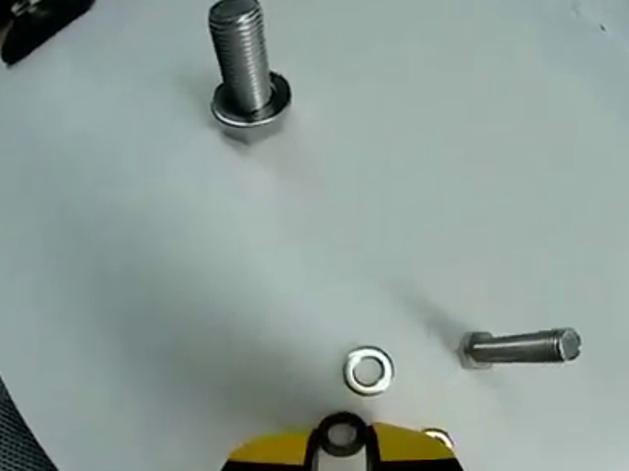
1. Estimate how far from the lens the small washer near <364, 358> is. (Unit: cm)
13
2. Give me the width of the small washer near <364, 358>, please. (Unit: cm)
2
